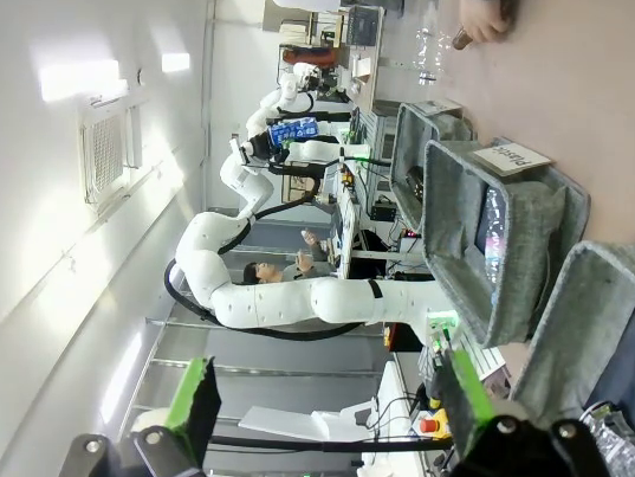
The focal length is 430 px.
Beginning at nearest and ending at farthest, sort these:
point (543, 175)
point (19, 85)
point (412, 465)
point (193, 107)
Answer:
point (543, 175) → point (412, 465) → point (19, 85) → point (193, 107)

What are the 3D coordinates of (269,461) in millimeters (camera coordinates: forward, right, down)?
(2842, -362, 1641)

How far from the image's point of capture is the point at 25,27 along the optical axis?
5.655 ft

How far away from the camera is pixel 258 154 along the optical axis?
121.6 cm

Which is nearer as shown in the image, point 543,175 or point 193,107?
point 543,175

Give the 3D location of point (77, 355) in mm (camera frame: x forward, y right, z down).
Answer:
(2516, -1641, 797)

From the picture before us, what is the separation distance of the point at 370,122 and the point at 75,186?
1.959m

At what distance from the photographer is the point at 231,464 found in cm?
276.7

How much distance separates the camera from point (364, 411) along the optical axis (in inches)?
53.74

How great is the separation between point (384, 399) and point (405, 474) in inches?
11.61

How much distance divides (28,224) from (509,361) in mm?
2398

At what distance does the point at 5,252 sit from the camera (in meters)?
1.787

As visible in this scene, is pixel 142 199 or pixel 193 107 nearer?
pixel 142 199

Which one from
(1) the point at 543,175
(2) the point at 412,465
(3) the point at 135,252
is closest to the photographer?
(1) the point at 543,175

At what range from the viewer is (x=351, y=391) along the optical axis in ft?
12.740

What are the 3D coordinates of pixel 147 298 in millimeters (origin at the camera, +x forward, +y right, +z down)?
(3887, -1654, 584)

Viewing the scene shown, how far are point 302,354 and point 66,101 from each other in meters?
3.233

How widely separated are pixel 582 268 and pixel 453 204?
1.289 feet

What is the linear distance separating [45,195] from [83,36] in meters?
1.133

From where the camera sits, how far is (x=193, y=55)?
15.814 ft

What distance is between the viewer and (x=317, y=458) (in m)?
2.894

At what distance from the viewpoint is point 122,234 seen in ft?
10.718

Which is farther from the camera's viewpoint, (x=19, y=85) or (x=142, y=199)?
(x=142, y=199)
